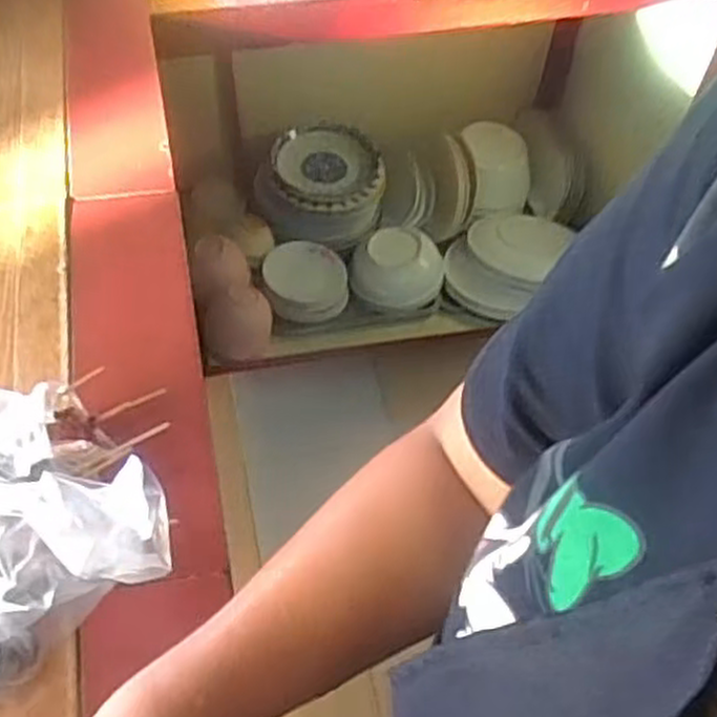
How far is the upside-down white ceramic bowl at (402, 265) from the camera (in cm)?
155.2
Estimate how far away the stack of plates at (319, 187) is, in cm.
157.8
